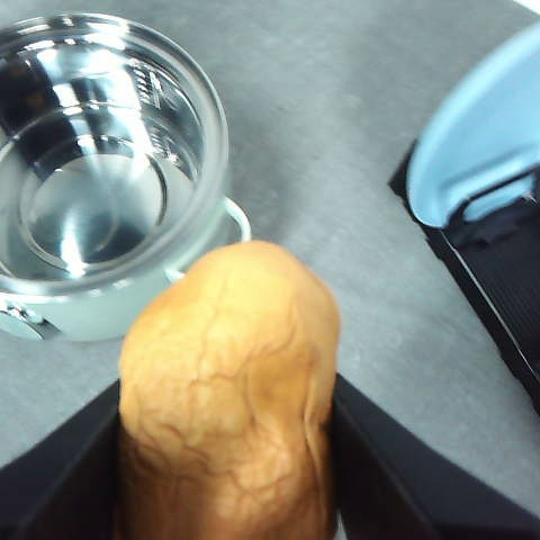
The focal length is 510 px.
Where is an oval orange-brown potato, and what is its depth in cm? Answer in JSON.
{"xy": [230, 354], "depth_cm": 9.1}
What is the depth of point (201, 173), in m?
0.371
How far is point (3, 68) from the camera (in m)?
0.408
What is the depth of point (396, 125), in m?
0.531
